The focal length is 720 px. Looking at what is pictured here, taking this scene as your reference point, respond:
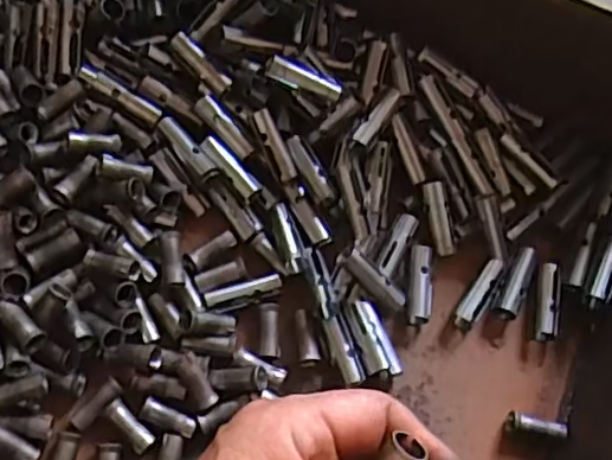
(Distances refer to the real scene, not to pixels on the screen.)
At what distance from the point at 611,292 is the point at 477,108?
11.5 cm

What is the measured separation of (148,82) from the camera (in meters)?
0.35

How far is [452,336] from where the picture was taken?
1.139ft

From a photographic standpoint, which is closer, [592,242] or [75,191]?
[75,191]

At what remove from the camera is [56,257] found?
0.32 metres

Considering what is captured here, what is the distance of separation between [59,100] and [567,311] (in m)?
0.27

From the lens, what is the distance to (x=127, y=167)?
328 mm

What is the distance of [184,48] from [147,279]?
0.382ft

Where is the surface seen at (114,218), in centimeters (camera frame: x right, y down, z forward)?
(-8.9, -0.5, 33.1)

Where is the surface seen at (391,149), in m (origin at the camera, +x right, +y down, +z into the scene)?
(0.043, -0.040, 0.364)

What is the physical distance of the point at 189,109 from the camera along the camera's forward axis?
359mm

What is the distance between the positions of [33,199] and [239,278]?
3.97 inches

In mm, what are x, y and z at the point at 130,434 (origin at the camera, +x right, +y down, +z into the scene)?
(-74, 87, 302)

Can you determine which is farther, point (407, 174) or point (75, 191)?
point (407, 174)

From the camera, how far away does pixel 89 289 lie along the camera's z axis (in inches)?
12.87

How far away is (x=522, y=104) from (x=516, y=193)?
0.06 m

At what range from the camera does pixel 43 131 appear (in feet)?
1.09

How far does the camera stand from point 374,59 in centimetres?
36.4

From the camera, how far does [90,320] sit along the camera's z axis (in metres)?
0.31

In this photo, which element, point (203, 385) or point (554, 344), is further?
point (554, 344)

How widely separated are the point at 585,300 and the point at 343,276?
11.7 cm
